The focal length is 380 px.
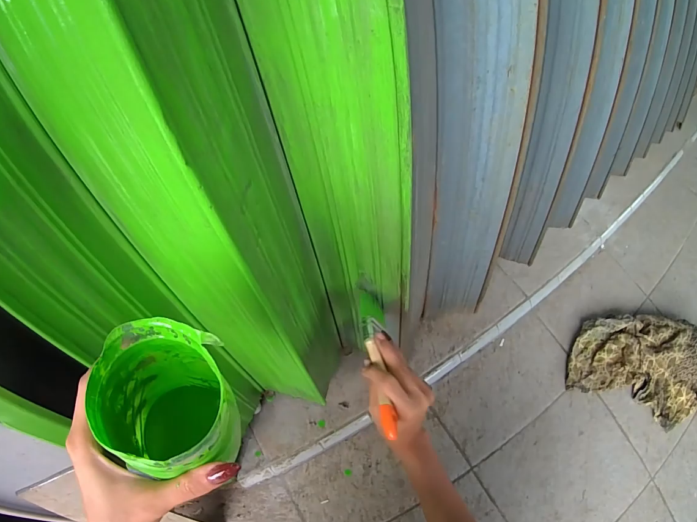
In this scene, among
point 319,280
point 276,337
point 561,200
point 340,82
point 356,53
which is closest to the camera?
point 356,53

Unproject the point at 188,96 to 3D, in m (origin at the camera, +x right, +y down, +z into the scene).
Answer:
(-0.090, -0.097, 0.189)

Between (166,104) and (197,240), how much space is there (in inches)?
4.53

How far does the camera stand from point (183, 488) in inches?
6.46

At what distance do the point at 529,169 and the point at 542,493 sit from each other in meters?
0.552

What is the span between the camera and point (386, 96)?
0.252 meters

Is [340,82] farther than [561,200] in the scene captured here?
No

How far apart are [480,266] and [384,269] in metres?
0.232

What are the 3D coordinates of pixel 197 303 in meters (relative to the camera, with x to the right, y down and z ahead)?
(-0.158, 0.044, 0.374)

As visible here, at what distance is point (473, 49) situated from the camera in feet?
0.994

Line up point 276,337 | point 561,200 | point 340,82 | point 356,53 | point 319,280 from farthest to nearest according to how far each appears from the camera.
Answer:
point 561,200, point 319,280, point 276,337, point 340,82, point 356,53

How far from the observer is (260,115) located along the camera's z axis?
275 millimetres

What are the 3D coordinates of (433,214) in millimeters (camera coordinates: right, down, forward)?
(111, -61, 481)

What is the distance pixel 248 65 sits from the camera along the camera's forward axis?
0.799 feet

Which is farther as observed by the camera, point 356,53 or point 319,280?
point 319,280

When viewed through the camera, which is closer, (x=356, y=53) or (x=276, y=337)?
(x=356, y=53)

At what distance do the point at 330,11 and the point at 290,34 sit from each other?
3.6 cm

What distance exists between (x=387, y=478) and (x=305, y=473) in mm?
142

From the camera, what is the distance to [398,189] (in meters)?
0.323

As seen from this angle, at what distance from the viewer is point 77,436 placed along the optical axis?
15.8cm

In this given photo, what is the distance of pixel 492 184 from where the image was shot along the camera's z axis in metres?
0.442

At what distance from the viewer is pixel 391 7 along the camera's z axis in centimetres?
19.4

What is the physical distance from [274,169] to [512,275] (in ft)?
1.995
